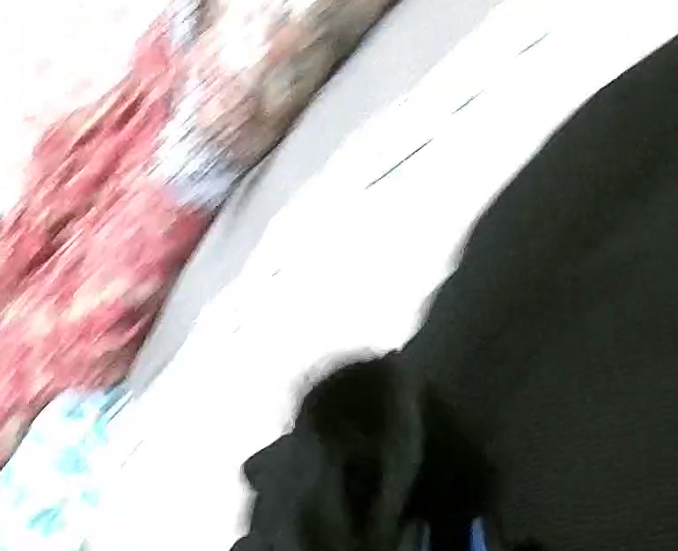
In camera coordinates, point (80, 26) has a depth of 4.5 feet.
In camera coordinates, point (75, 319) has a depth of 3.1 feet.
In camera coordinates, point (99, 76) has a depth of 4.8 feet.
